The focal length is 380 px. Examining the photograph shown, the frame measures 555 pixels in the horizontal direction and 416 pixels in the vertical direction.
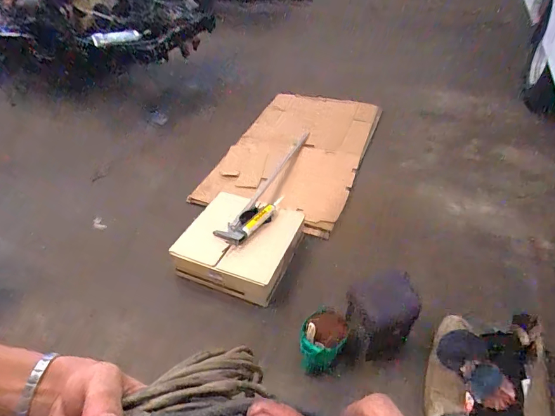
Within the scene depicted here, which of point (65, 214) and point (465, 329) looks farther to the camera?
point (65, 214)

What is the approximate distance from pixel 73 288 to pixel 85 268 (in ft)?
0.338

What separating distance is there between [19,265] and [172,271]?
2.382 feet

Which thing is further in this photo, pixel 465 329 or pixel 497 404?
pixel 465 329

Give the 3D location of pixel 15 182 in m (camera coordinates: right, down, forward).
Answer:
(-1.292, -0.127, 1.859)

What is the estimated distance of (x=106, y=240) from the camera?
1908mm

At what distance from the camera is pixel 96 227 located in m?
1.934

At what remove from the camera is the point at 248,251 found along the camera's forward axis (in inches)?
66.55

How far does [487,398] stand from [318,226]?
1.046 m

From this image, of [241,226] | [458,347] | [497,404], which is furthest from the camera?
[241,226]

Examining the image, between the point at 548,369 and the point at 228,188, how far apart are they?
5.645 ft

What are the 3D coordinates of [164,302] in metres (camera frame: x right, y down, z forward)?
(-0.535, 0.449, 1.788)

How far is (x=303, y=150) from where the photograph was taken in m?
2.508

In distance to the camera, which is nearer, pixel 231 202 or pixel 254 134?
pixel 231 202

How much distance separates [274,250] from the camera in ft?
5.570

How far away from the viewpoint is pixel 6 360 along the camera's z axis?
323mm

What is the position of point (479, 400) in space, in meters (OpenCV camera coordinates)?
(0.687, 0.655, 1.285)

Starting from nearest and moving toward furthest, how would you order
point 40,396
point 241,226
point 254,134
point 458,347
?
point 40,396 < point 458,347 < point 241,226 < point 254,134

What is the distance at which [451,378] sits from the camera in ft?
4.392

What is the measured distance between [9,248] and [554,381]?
2.276m

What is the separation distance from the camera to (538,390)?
4.073 ft

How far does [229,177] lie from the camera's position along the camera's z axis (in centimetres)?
236.2

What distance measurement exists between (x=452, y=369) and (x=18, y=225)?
199.9 cm
